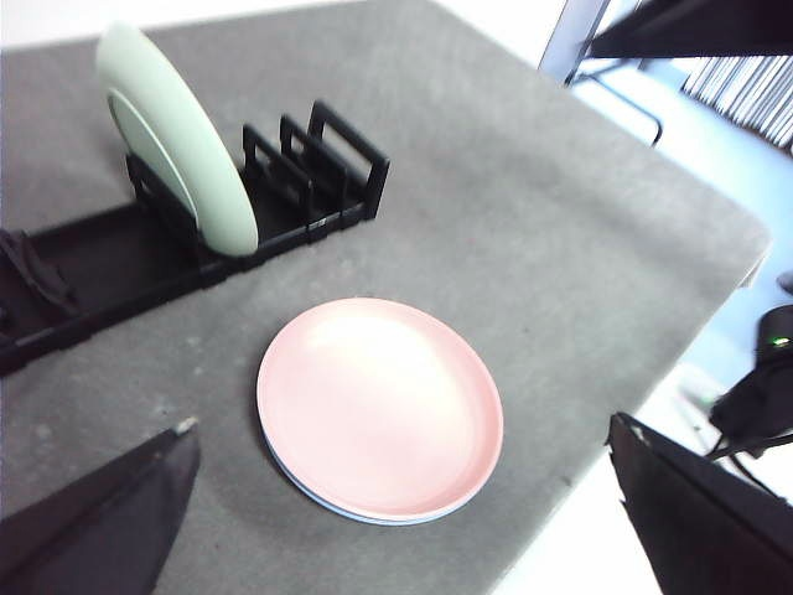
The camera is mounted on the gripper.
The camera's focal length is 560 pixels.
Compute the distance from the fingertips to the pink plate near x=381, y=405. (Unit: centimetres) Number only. 35.4
